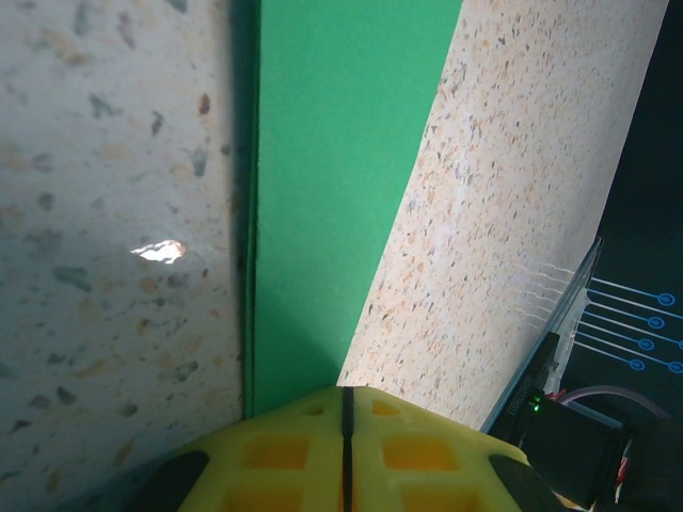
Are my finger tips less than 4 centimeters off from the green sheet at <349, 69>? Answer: no
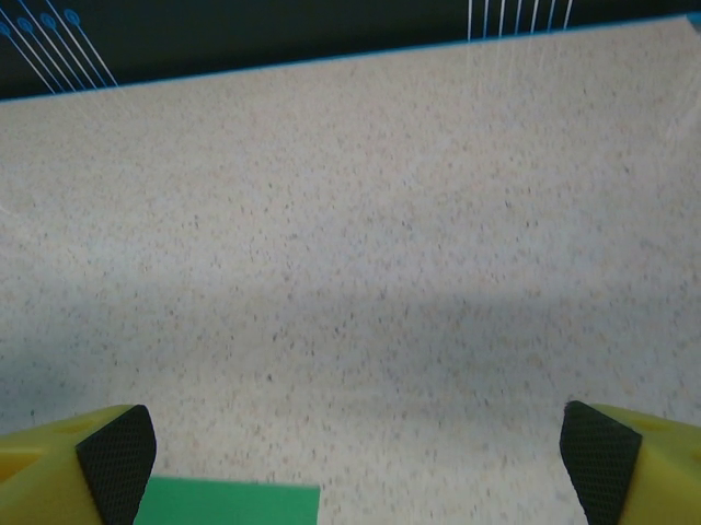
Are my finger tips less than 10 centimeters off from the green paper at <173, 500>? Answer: no
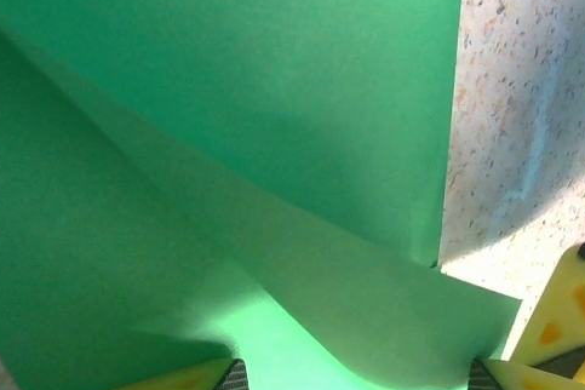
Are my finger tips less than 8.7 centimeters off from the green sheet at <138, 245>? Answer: yes
